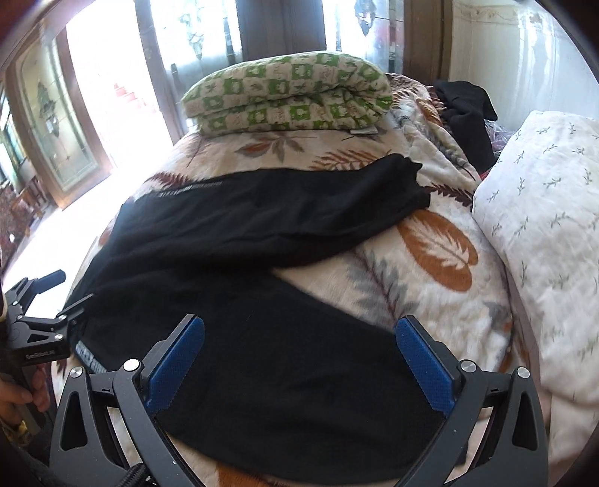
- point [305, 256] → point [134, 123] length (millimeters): 3576
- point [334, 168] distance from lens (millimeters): 367
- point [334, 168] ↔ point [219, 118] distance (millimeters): 298
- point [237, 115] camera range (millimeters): 438
